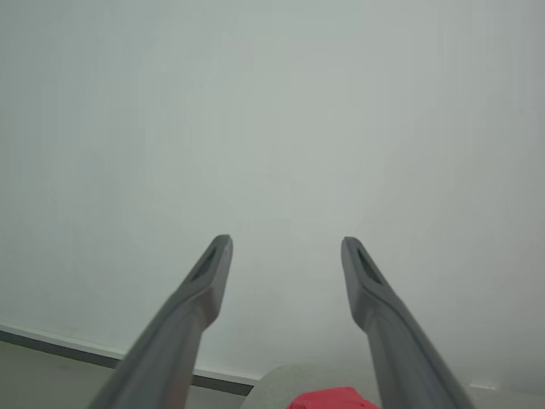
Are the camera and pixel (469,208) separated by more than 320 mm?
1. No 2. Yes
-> 2. Yes
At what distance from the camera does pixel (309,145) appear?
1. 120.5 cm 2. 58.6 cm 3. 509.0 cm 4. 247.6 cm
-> 2. 58.6 cm
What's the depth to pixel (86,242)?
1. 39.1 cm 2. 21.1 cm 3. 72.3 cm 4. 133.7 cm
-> 3. 72.3 cm
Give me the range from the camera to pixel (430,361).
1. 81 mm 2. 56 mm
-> 2. 56 mm
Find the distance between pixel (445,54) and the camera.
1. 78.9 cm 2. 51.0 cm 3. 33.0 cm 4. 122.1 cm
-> 2. 51.0 cm
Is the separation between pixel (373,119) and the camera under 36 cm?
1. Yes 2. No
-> 2. No
